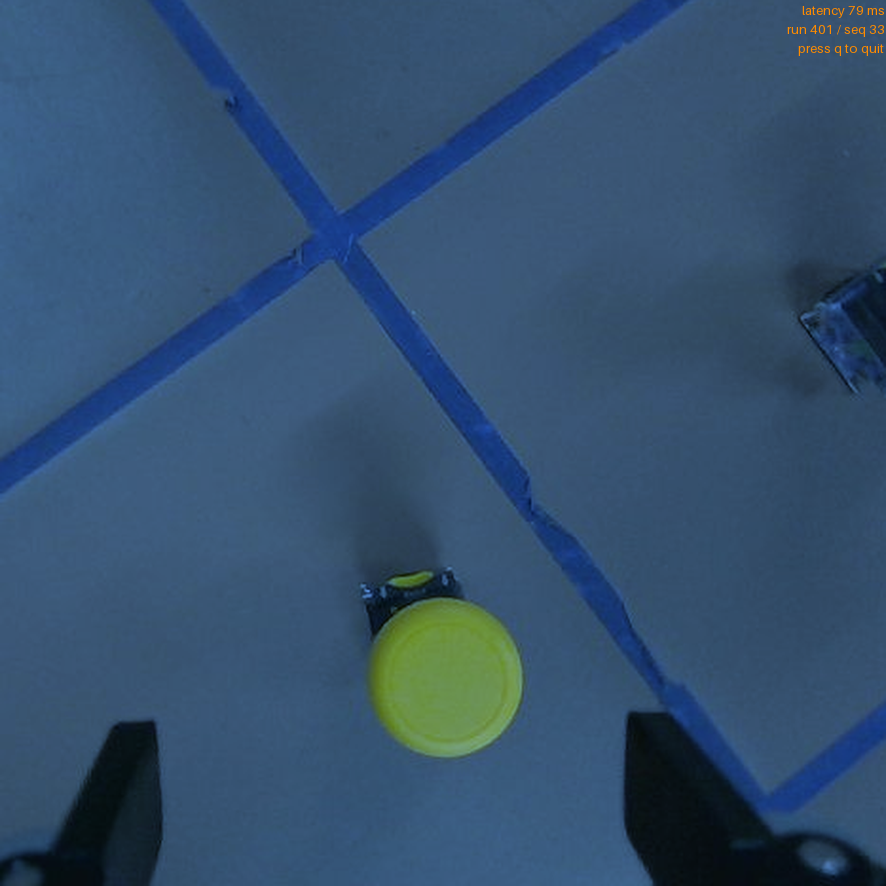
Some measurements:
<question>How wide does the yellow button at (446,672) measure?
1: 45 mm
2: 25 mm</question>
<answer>1</answer>
